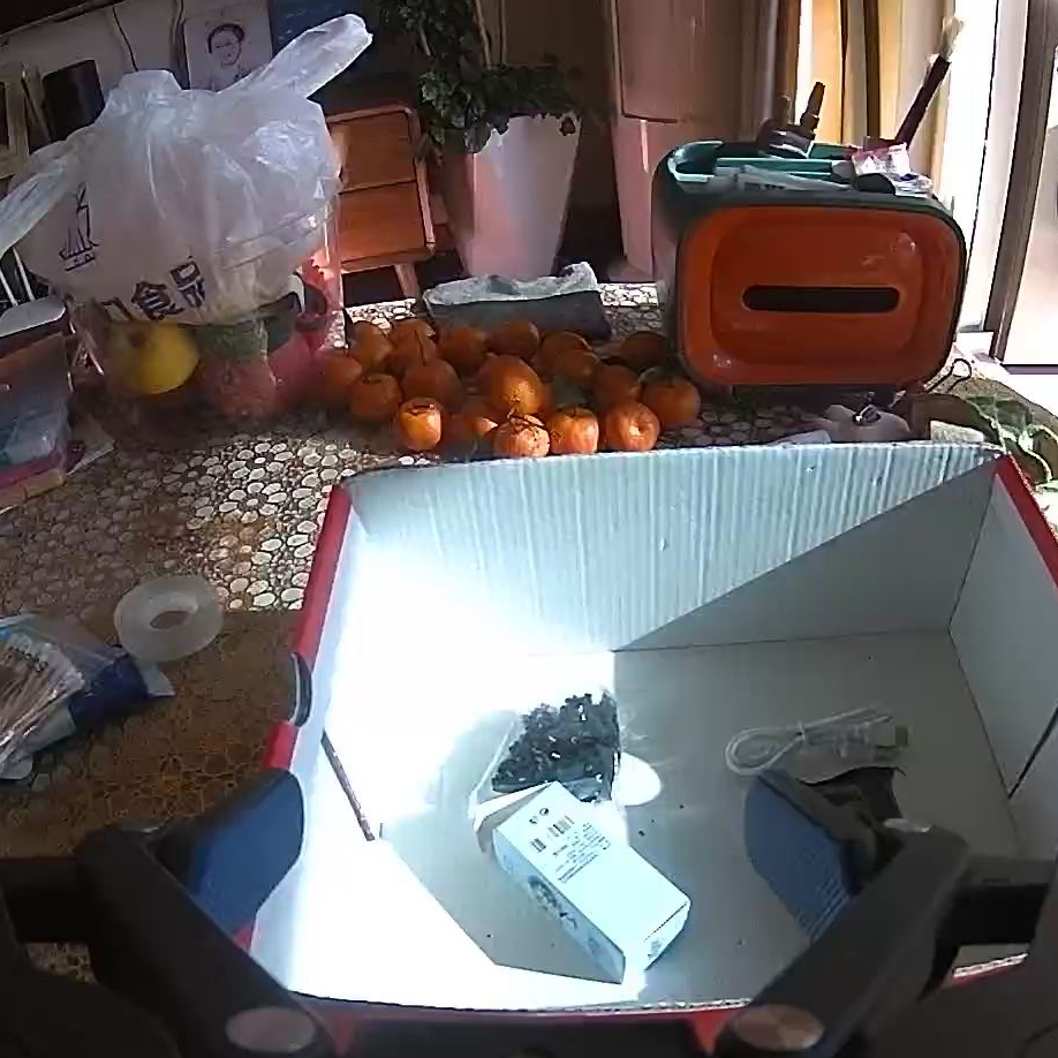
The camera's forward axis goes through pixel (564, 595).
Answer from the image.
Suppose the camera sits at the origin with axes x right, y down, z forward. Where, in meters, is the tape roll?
[-0.192, 0.017, 0.431]
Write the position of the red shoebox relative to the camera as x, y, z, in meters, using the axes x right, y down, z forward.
[-0.071, 0.015, 0.278]
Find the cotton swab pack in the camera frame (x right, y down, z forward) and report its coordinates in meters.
[-0.246, 0.054, 0.354]
